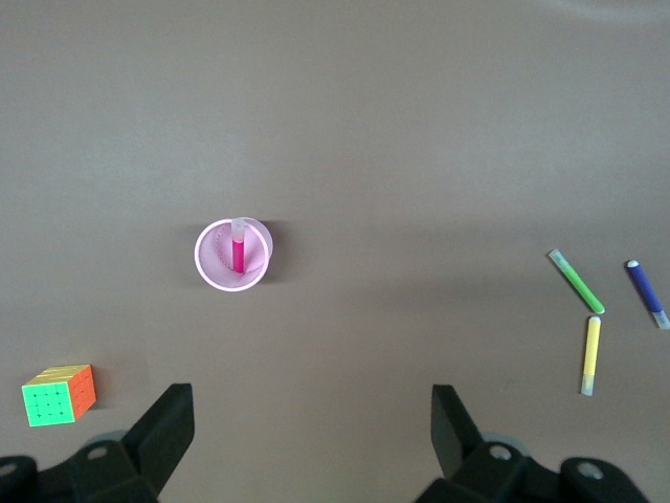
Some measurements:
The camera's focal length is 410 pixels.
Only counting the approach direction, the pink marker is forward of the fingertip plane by 14.4 in.
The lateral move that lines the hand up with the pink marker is 4.7 in to the left.
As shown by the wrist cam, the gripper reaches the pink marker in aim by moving up.
